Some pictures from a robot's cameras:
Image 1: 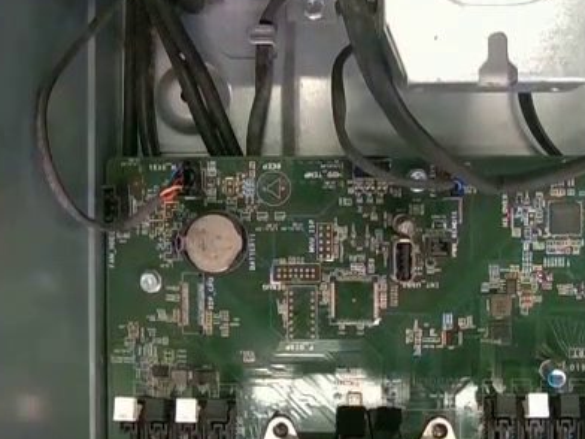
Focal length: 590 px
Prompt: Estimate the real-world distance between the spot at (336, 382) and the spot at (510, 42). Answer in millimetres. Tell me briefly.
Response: approx 133 millimeters

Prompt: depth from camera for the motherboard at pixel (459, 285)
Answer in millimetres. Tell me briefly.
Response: The motherboard at pixel (459, 285) sits about 205 millimeters away.

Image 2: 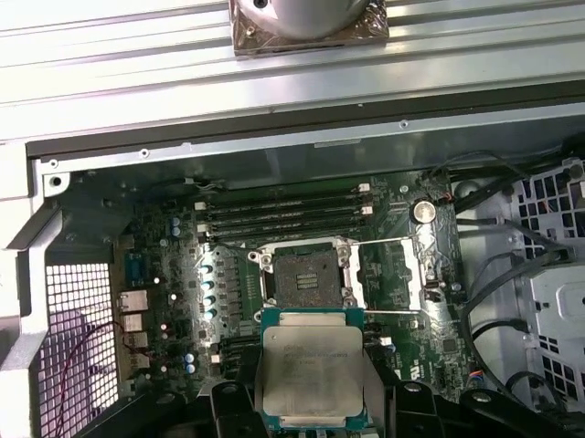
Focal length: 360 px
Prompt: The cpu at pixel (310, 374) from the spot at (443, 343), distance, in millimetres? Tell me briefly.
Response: Best guess: 217 millimeters.

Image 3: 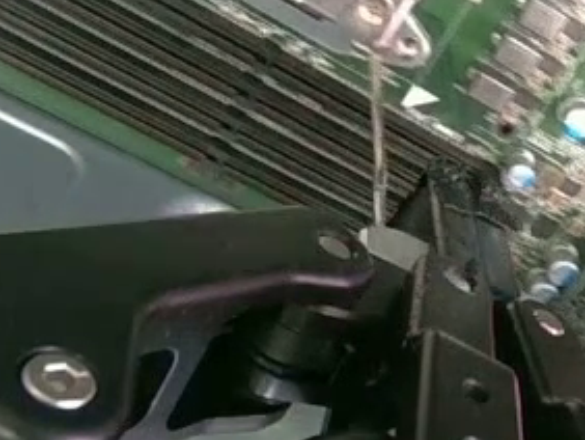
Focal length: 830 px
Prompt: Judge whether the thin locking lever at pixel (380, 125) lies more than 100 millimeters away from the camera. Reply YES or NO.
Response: YES

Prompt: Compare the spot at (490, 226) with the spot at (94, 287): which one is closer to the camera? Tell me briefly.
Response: The spot at (94, 287) sits closer.

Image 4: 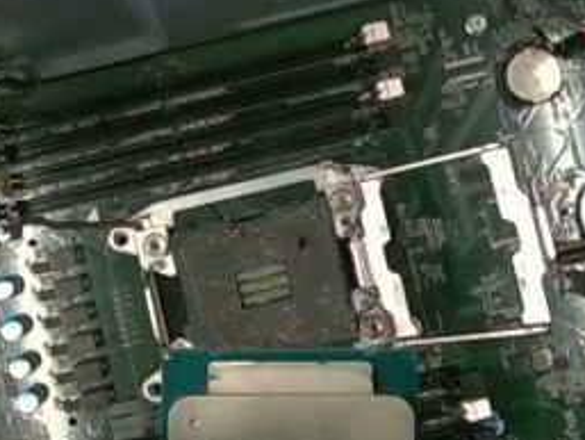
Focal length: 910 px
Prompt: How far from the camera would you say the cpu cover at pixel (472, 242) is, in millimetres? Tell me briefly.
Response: Depth: 336 millimeters.

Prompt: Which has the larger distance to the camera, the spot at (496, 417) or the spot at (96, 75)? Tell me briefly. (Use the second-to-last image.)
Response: The spot at (96, 75), it's more distant.

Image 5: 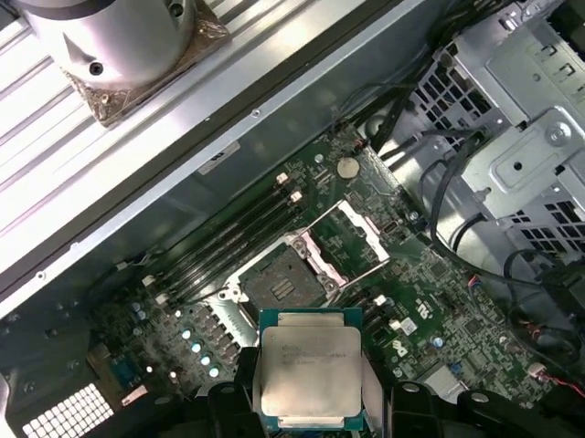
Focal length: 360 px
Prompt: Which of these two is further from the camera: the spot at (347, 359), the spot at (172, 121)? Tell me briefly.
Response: Looks like the spot at (172, 121).

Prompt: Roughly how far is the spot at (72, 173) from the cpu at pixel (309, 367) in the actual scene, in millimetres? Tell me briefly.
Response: My estimate is 327 millimeters.

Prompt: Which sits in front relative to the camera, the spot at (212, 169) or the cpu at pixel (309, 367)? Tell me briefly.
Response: Looks like the cpu at pixel (309, 367).

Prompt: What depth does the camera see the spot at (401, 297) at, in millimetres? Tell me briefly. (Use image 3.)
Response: Depth: 118 millimeters.

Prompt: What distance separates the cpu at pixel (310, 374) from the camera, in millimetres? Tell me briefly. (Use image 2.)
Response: Somewhere near 157 millimeters.

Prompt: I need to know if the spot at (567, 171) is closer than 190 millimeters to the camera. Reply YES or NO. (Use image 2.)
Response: NO

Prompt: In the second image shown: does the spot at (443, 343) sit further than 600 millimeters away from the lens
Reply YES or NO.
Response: NO

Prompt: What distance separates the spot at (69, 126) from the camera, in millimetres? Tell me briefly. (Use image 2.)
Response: Looks like 361 millimeters.

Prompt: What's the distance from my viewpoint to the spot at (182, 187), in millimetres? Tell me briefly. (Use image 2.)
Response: 313 millimeters.

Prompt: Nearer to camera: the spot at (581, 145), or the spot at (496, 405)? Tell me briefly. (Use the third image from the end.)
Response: The spot at (496, 405), it seems.

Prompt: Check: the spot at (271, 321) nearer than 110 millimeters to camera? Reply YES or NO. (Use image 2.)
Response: NO

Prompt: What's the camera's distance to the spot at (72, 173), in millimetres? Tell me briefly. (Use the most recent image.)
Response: Estimated at 361 millimeters.

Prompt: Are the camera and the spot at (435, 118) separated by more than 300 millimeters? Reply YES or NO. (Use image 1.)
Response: NO

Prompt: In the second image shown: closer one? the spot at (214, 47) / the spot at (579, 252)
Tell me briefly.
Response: Looks like the spot at (579, 252).

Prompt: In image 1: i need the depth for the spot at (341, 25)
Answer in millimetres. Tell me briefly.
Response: About 219 millimeters.

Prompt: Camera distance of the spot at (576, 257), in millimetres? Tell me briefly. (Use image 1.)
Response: The spot at (576, 257) sits about 201 millimeters away.

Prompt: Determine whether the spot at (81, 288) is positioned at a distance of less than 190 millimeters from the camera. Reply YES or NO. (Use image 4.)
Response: NO

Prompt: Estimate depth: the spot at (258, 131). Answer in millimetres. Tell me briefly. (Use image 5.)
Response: Depth: 203 millimeters.

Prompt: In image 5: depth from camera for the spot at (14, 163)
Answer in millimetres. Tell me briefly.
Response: 360 millimeters.

